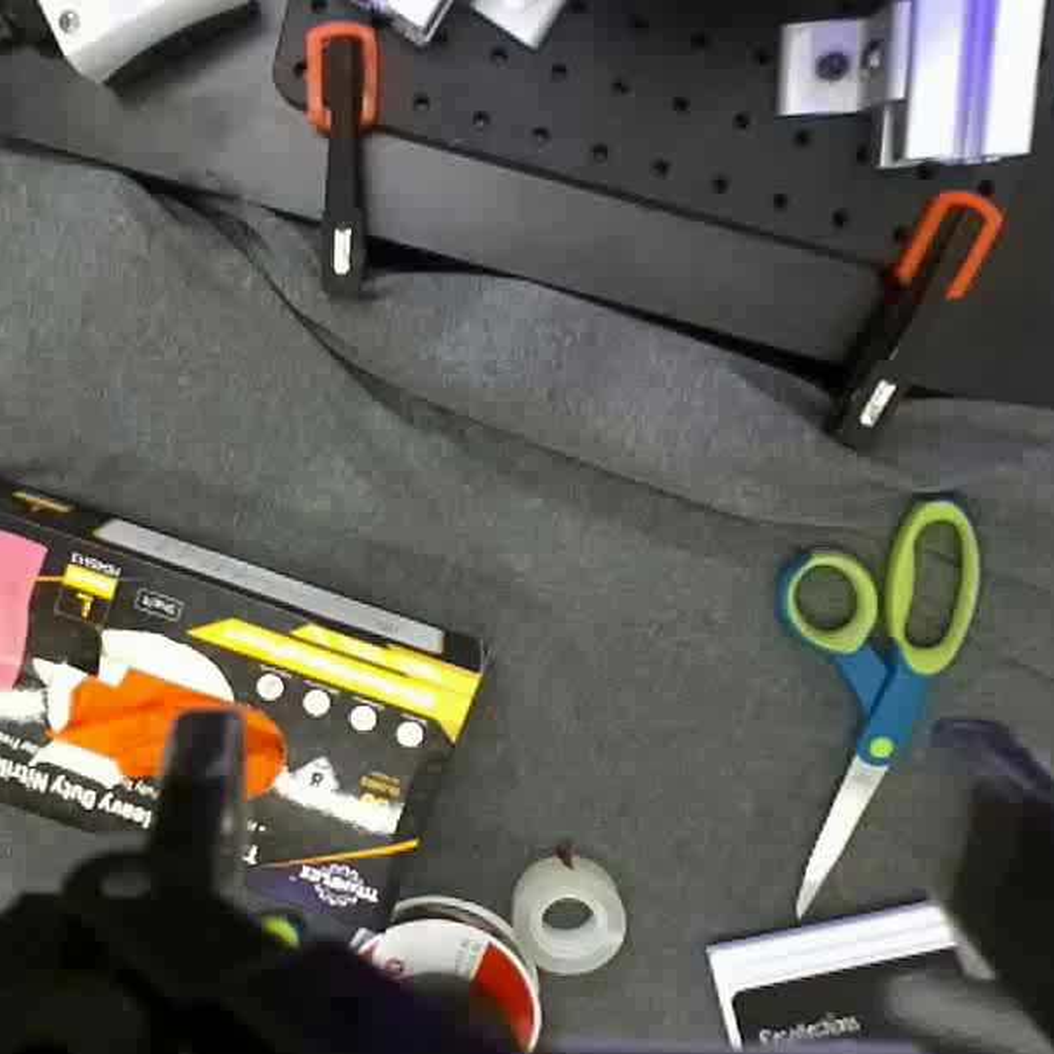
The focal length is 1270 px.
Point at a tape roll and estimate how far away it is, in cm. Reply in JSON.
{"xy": [535, 919], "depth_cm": 61.5}
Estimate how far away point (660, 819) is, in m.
0.617
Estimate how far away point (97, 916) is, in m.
0.110
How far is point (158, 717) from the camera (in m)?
0.559
